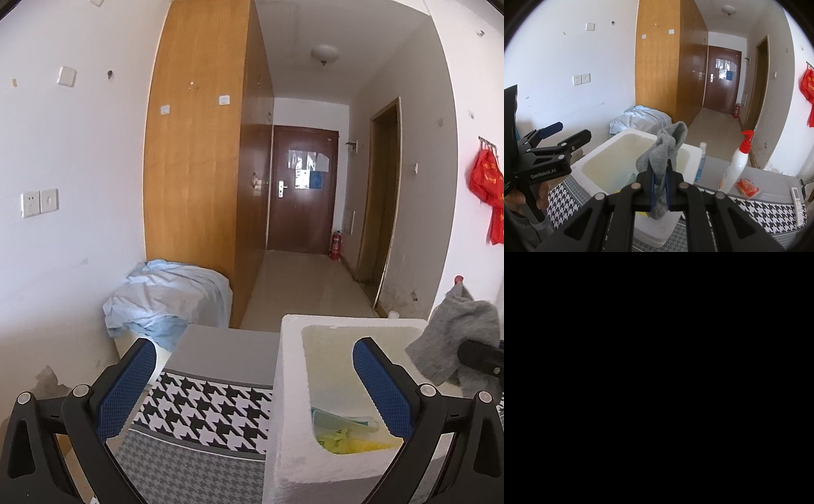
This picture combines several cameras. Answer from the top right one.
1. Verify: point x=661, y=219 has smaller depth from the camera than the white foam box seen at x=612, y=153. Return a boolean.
true
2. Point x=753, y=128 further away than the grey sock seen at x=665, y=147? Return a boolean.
true
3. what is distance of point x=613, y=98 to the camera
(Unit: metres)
It's 1.226 m away.
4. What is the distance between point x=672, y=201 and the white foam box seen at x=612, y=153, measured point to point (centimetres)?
18.8 cm
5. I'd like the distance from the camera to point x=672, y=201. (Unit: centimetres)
Close to 6.2 cm.
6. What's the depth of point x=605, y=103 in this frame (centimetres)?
114.6 cm.
